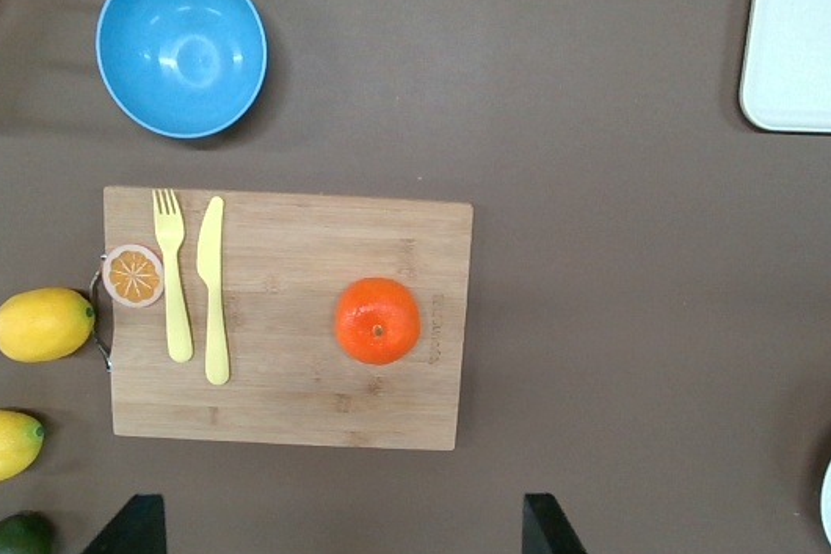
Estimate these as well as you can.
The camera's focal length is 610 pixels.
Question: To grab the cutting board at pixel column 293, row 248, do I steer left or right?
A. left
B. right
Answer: A

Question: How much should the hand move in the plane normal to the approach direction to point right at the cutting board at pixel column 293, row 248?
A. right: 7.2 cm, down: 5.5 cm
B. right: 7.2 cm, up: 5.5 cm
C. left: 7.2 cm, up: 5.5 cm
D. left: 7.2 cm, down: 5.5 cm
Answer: C

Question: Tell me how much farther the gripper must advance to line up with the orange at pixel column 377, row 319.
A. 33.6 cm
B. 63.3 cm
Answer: A

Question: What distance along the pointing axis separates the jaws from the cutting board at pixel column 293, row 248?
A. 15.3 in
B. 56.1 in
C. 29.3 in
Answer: A

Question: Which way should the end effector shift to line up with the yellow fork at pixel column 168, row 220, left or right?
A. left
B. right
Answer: A

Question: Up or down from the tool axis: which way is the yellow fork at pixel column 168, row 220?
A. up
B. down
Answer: A

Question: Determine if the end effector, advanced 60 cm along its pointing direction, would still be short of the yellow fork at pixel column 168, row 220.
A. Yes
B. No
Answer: B

